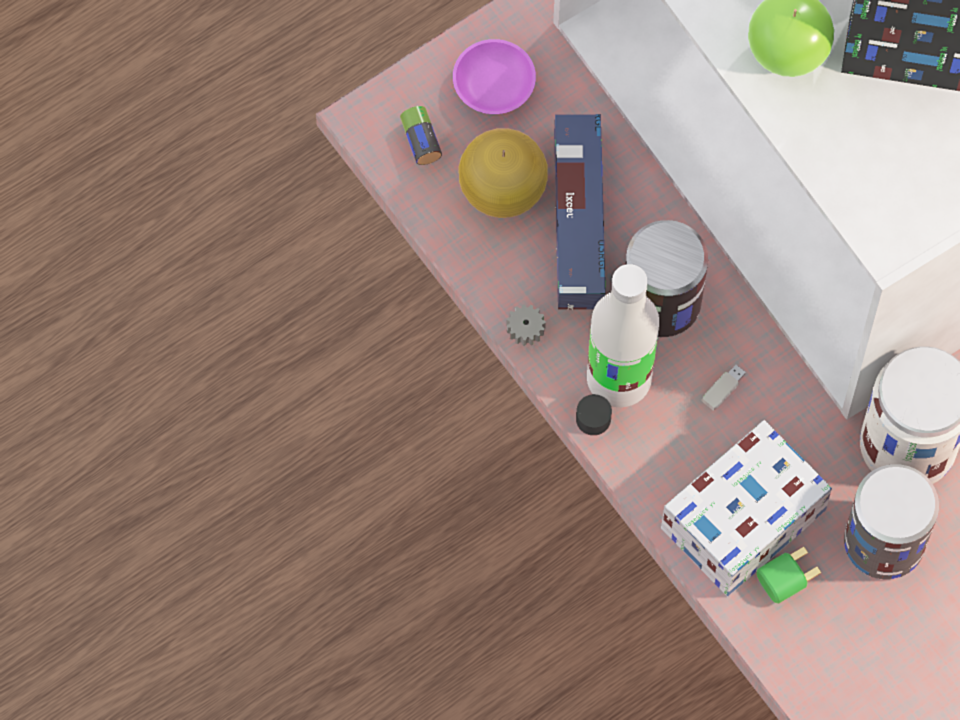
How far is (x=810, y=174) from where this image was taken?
3141mm

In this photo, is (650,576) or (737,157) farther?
(650,576)

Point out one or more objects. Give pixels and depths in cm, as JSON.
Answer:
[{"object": "battery", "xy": [421, 135], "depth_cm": 346.6}, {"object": "cap", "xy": [593, 414], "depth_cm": 336.9}]

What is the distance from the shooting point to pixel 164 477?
166.88 inches

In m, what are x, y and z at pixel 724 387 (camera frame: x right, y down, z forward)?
(0.225, 0.025, 3.393)

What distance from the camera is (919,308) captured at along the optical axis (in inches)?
126.72

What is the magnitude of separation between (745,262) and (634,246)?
15.1cm

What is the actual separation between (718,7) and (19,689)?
1.370m

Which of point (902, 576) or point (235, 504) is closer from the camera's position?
point (902, 576)

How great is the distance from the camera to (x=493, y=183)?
11.156 feet

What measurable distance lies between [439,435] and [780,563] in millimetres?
1001

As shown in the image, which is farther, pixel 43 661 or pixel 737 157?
pixel 43 661

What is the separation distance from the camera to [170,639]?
4168 millimetres

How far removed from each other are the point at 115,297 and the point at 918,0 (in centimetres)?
152.7

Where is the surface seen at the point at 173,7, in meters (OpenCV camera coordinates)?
(-0.371, -0.426, 4.460)

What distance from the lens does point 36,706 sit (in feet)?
13.577

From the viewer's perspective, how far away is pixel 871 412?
3.286m

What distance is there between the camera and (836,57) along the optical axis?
10.440ft
